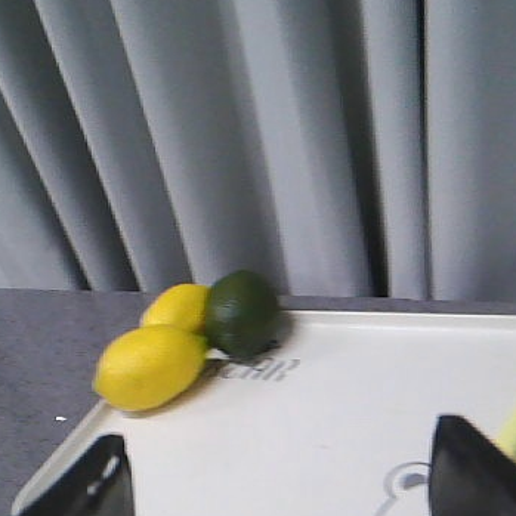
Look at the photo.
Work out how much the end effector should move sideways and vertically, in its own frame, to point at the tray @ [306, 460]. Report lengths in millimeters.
right 18 mm, then down 221 mm
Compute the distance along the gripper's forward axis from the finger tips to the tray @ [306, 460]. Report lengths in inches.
about 12.9 in
